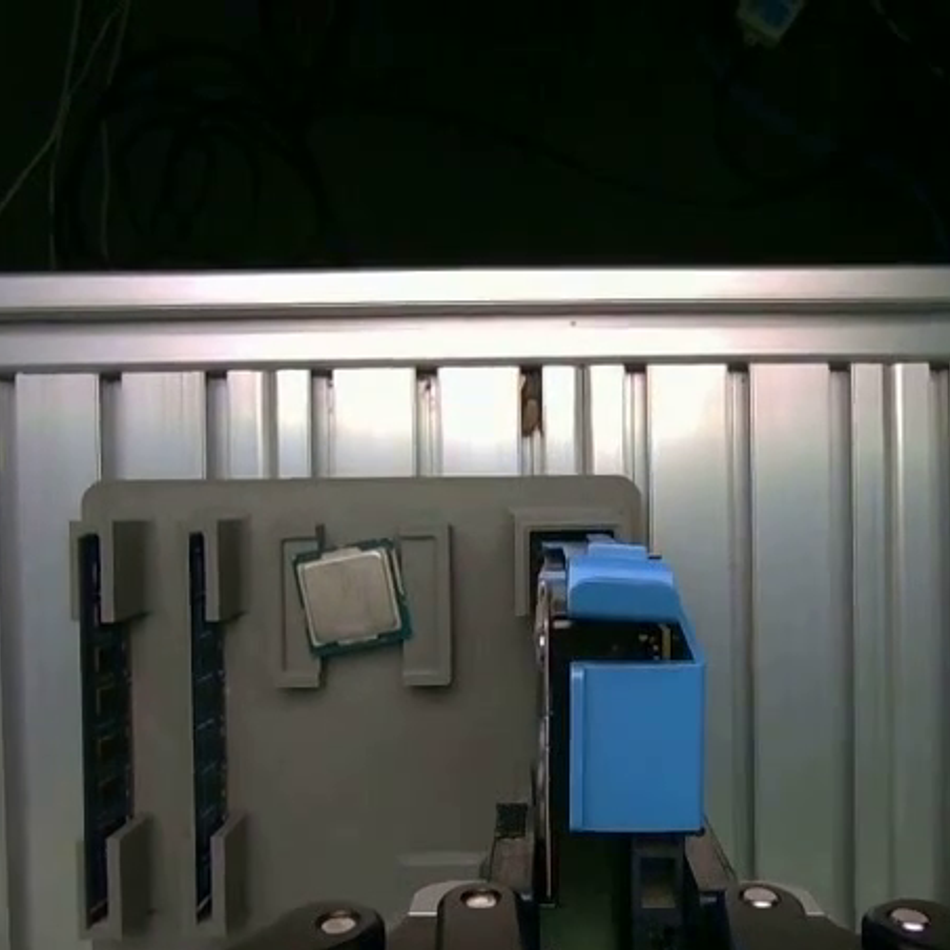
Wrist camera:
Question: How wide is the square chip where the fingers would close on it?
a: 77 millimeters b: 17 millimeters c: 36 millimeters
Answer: c: 36 millimeters

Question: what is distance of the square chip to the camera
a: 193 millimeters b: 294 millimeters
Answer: b: 294 millimeters

